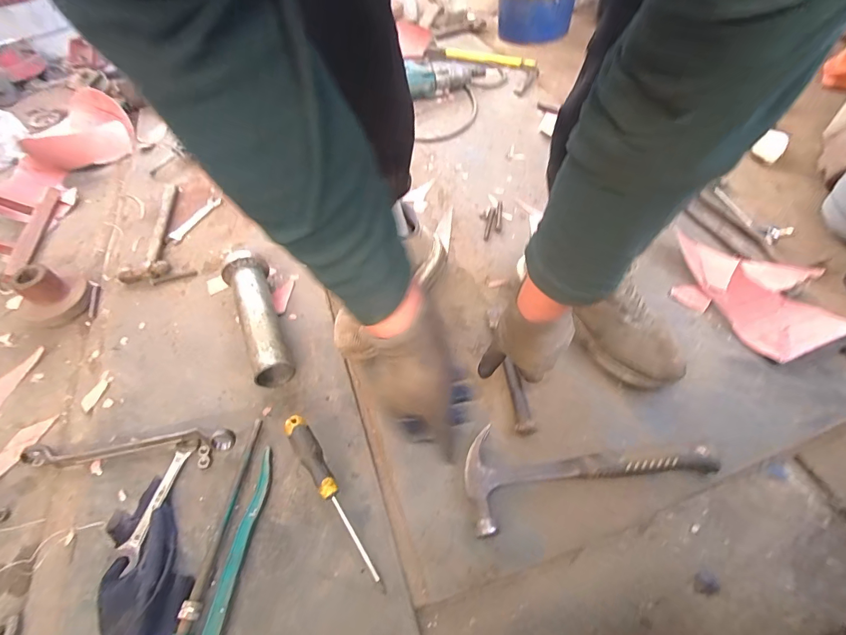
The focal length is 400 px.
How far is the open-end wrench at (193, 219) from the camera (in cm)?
88.9
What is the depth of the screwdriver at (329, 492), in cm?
50.1
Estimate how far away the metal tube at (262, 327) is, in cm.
67.0
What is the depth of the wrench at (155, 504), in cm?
53.4
